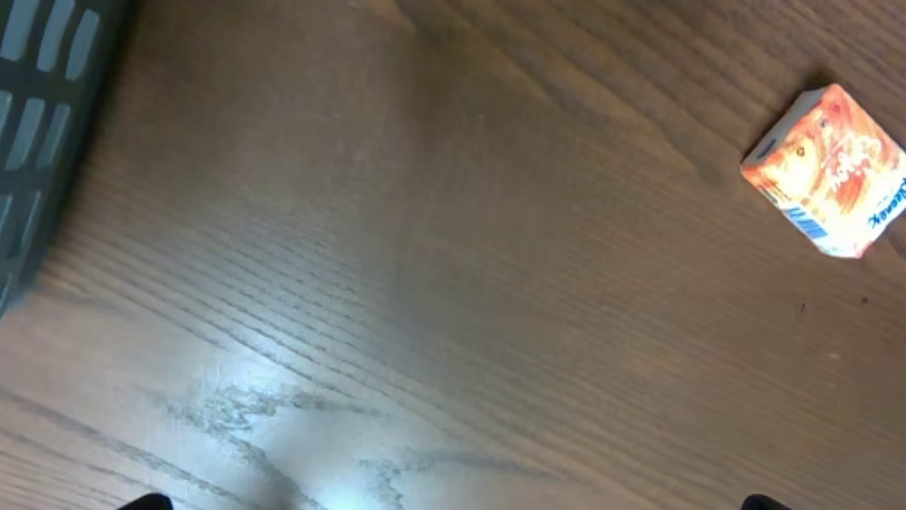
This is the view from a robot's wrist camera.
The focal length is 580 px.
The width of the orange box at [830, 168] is 7 centimeters.
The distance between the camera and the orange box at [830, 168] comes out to 28 centimeters.
